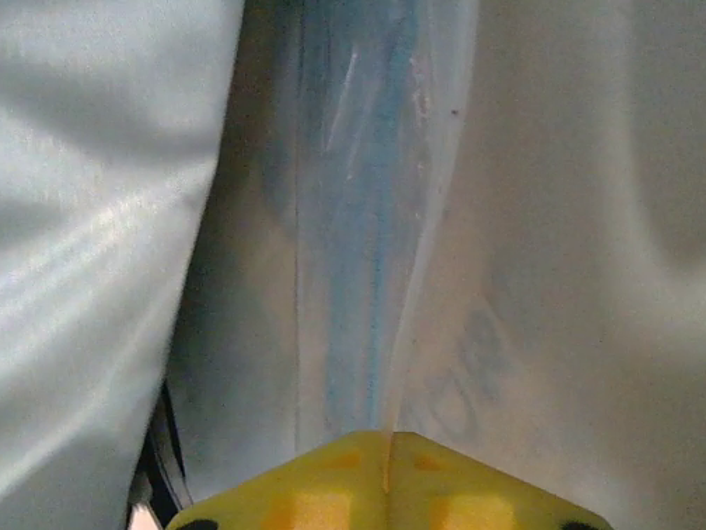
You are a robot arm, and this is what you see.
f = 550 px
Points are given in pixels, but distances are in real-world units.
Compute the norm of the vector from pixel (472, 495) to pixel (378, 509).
13 mm.

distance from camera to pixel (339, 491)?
72 mm.

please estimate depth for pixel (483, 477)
74 mm.

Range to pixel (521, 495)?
69 mm.

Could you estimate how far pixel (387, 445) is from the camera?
85 mm.

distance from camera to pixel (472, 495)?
71 mm.

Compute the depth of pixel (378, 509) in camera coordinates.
67 mm.

